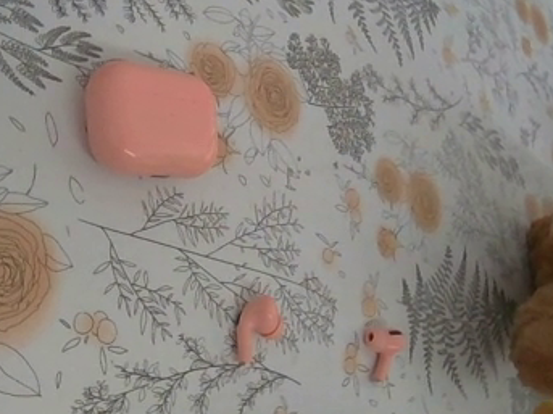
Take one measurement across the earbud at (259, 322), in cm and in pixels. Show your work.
Actual size ≈ 2.5 cm
Edge pixels: (235, 345), (277, 307)
Size in the image = √((277 - 235)² + (345 - 307)²) = 57 px
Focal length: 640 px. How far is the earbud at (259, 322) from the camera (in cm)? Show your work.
Depth = focal length · actual size / size in the image = 640 · 2.5 / 57 = 28.1 cm
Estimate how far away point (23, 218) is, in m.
0.23
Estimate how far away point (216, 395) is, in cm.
27.0
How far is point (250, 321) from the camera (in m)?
0.28
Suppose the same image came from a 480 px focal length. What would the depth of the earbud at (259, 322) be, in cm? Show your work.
Depth = focal length · actual size / size in the image = 480 · 2.5 / 57 = 21.1 cm
